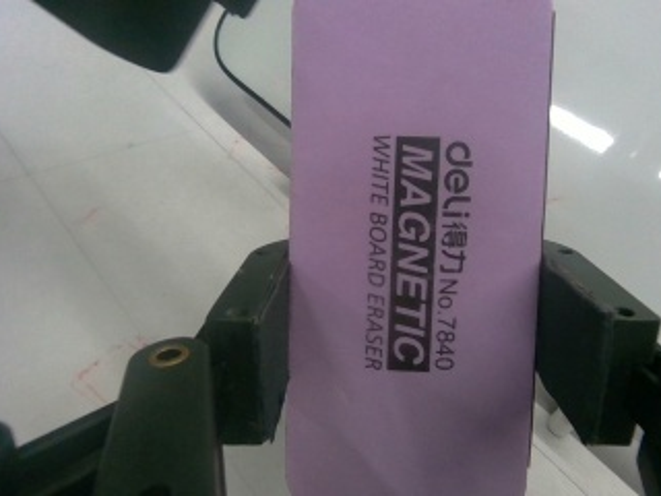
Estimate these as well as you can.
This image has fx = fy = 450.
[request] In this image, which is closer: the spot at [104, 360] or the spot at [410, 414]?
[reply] It looks like the spot at [410, 414] is nearer.
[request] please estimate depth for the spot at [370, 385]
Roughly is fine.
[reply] Estimated at 8 centimetres.
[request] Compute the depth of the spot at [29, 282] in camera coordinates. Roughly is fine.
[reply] Maybe 19 centimetres.
